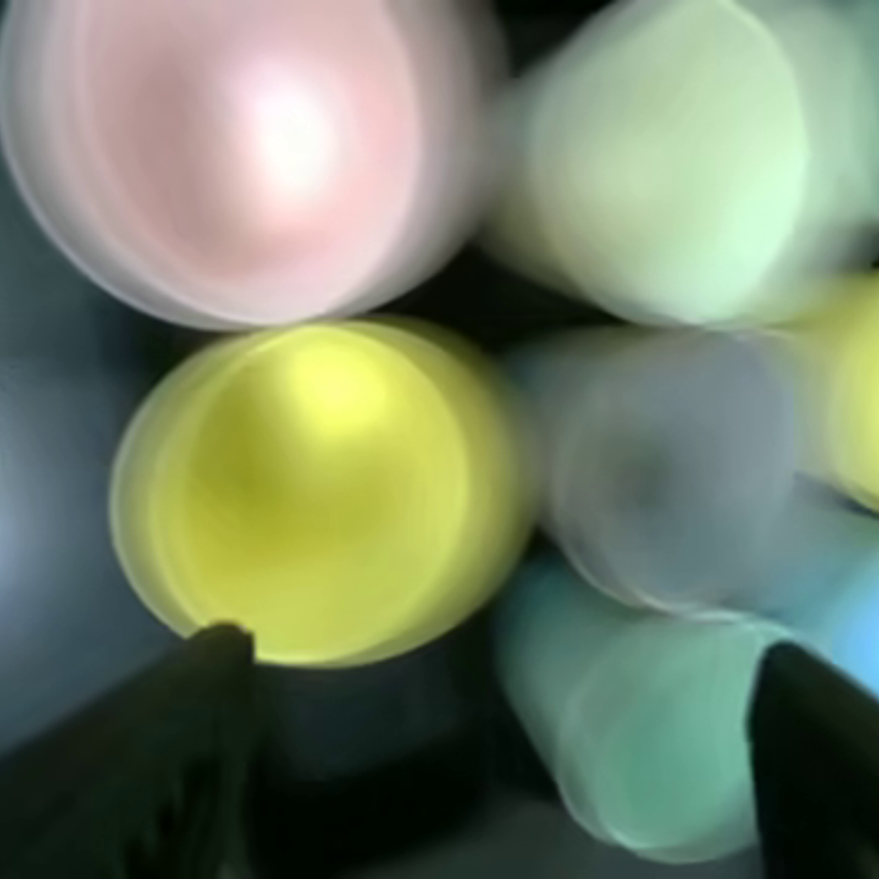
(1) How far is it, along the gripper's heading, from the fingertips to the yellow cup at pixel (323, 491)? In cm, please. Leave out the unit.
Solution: 8.1
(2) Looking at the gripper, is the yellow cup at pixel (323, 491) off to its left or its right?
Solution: left
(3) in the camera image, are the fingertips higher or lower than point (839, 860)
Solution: higher
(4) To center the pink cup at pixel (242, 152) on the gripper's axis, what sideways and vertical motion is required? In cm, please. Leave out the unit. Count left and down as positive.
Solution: 4.9, -5.6
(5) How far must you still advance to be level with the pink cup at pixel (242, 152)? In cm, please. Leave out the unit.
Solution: 9.0
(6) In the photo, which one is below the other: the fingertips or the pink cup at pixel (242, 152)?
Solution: the fingertips
